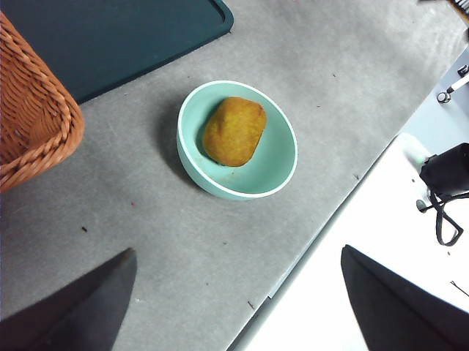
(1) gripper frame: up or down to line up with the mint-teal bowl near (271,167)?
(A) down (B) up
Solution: A
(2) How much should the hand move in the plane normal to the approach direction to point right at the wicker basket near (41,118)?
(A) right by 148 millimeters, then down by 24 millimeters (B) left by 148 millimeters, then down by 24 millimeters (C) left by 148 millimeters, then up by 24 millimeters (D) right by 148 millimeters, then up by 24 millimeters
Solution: C
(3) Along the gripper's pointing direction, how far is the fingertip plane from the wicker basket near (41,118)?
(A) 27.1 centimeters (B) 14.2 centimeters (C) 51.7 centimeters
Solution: B
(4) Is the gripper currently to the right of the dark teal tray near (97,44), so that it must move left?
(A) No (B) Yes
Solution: B
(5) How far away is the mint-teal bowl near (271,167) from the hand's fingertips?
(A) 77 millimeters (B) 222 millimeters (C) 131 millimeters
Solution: B
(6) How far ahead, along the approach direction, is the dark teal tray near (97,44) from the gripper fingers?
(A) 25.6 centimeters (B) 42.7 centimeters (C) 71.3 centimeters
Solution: A
